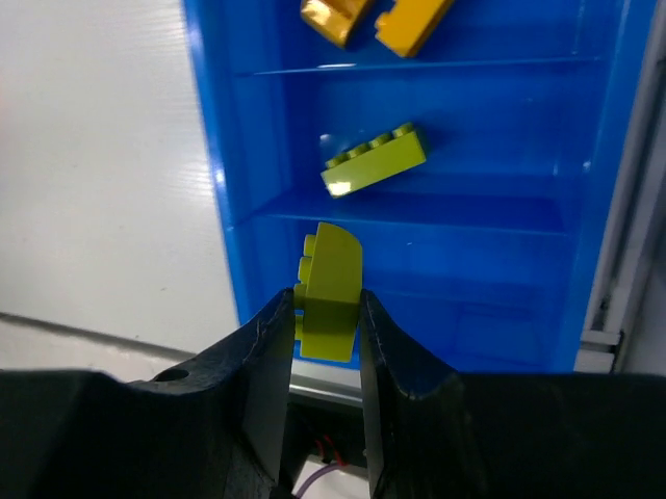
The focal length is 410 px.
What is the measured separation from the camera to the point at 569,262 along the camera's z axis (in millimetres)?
196

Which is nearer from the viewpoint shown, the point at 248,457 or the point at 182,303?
the point at 248,457

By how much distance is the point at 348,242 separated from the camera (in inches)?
6.46

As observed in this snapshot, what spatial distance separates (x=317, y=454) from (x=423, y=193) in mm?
300

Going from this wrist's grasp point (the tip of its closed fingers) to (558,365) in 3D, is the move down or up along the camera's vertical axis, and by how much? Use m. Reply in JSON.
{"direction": "down", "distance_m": 0.043}

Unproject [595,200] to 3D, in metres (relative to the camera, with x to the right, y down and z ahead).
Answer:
(0.110, -0.020, 0.175)

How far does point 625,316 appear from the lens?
28.6 cm

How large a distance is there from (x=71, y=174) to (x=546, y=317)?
0.414m

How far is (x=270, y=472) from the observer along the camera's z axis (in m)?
0.096

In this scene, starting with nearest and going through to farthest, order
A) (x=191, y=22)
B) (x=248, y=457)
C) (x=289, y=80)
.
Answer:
(x=248, y=457), (x=191, y=22), (x=289, y=80)

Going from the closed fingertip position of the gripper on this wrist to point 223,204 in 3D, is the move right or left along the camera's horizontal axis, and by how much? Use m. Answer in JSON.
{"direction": "left", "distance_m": 0.063}

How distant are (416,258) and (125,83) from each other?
0.267 meters

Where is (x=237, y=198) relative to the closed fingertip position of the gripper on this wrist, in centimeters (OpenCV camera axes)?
(-5.5, -4.7, 9.0)

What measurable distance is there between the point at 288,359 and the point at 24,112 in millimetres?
395

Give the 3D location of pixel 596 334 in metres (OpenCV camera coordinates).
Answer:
(0.187, 0.064, 0.297)

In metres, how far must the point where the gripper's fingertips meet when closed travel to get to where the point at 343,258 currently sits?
0.017

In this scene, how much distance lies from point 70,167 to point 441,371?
0.416m

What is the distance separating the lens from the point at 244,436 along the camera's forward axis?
71mm

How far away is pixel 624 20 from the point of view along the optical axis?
0.484 ft

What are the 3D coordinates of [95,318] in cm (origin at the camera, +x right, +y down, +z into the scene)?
(-27.8, 8.1, 45.8)

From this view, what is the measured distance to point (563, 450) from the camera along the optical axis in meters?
0.030

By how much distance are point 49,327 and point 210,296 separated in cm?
26.0

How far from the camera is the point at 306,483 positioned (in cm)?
43.5

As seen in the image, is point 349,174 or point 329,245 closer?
point 329,245

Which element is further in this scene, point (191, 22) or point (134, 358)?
point (134, 358)

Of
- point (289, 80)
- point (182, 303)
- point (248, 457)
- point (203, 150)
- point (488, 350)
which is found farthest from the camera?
point (182, 303)

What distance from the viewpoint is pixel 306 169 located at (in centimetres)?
29.9
